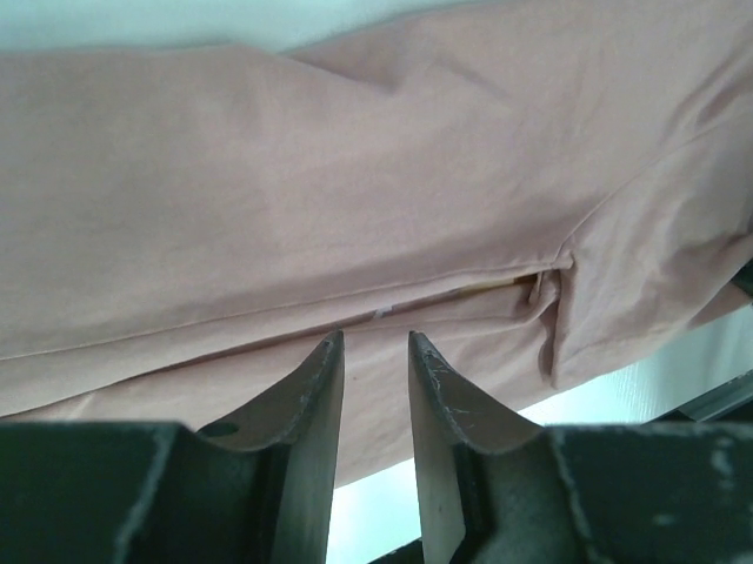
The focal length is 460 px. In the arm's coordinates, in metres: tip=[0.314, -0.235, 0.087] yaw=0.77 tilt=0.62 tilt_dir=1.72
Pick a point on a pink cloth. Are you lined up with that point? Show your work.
Pink cloth: at (205, 202)
Where the gripper would land if it went straight down: (315, 263)
Error right in the picture ≈ -0.044 m
Error up in the picture ≈ 0.033 m
Picture right, in the arm's axes = (cos(yaw), sin(yaw)) = (cos(0.77), sin(0.77)) = (0.718, 0.696)
Picture up, in the arm's axes = (-sin(yaw), cos(yaw)) = (-0.696, 0.718)
Move = error right × picture right + error up × picture up = -0.044 × (0.718, 0.696) + 0.033 × (-0.696, 0.718) = (-0.055, -0.007) m
Goal = tip + move = (0.314, -0.235) + (-0.055, -0.007) = (0.259, -0.242) m
Length of the move = √((-0.055)² + (-0.007)²) = 0.055 m
Lined up (within 0.02 m)? 0.055 ≥ 0.02, so no
